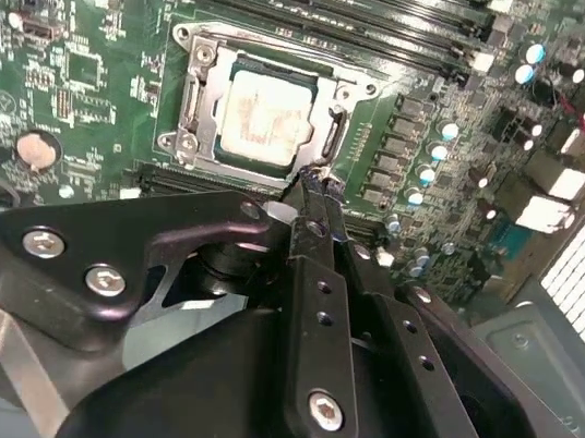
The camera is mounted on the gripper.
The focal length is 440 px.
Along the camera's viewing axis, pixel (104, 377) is 6.5 centimeters out.
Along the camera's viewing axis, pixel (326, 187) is 15.6 centimeters out.
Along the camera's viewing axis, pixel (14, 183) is 24.2 centimeters out.
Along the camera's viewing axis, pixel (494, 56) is 19.2 centimeters out.
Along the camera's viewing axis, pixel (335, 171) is 23.9 centimeters out.
